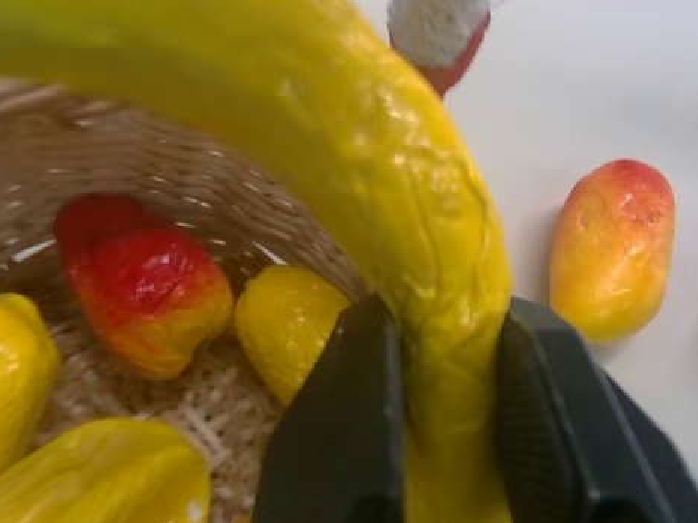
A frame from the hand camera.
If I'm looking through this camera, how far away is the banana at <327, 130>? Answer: 7.6 centimetres
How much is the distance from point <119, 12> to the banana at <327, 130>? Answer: 3.0 centimetres
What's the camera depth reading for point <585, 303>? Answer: 25.6 centimetres
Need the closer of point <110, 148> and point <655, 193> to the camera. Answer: Point <110, 148>
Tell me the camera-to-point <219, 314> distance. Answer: 21.1 centimetres
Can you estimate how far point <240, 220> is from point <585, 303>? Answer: 15.1 centimetres
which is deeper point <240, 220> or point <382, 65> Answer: Point <240, 220>
